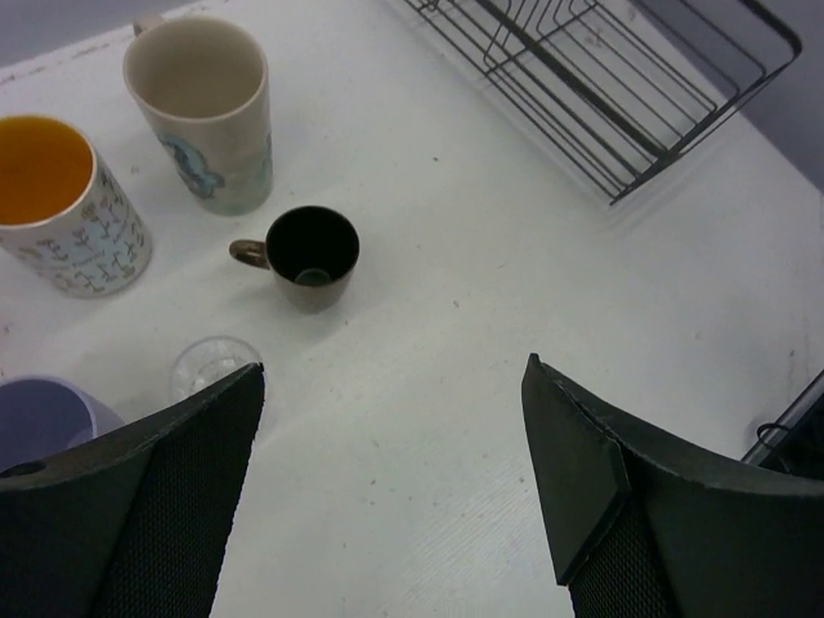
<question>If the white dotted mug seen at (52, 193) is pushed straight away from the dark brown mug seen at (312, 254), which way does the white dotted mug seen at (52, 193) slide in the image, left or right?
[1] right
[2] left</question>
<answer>[2] left</answer>
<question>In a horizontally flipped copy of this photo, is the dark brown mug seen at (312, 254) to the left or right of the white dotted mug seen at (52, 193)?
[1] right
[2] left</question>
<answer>[2] left</answer>
